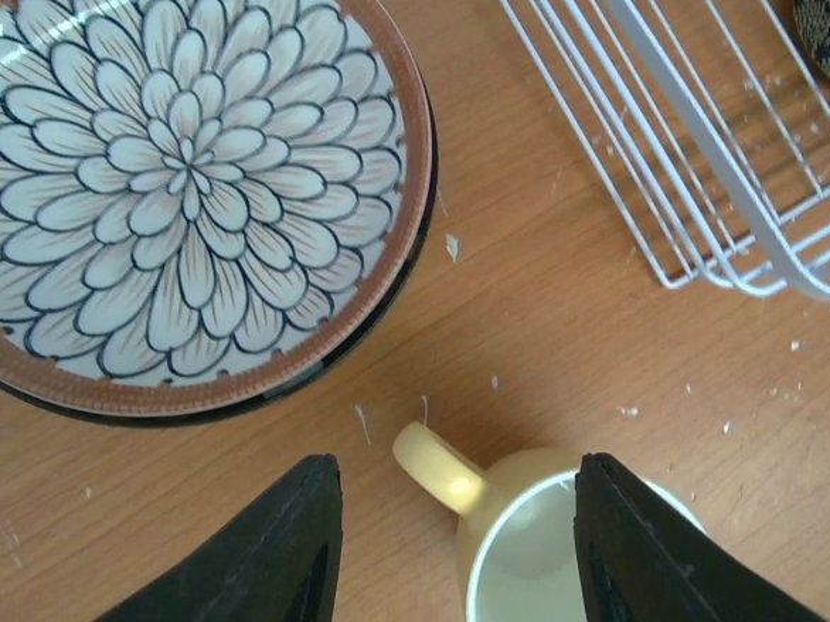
Assuming they are the same real size, which would fill more of this camera's frame, the mug near (499,574) or the handle near (442,471)?
Answer:
the handle
Laying a cloth over one half of the frame, left or right, which half leaves the part of the dish rack near (672,38) covered?
Answer:
right
Which way should the dish rack near (672,38) be pushed to move it toward the middle of the photo, right or left?
Answer:
left
If the picture loses rows of pixels from its bottom, does the mug near (499,574) outlast the handle near (442,471)?
Answer:
no
